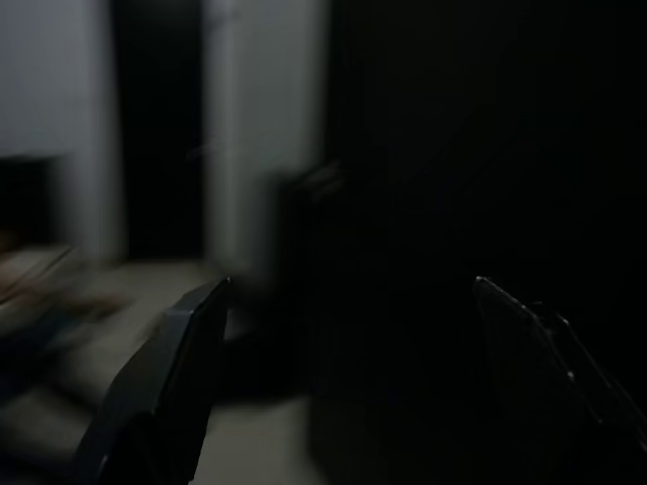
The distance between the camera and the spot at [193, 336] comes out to eight centimetres.
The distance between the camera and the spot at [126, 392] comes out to seven centimetres.
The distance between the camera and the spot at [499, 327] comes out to ten centimetres.
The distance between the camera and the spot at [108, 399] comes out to eight centimetres.
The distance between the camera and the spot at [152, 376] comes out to seven centimetres.
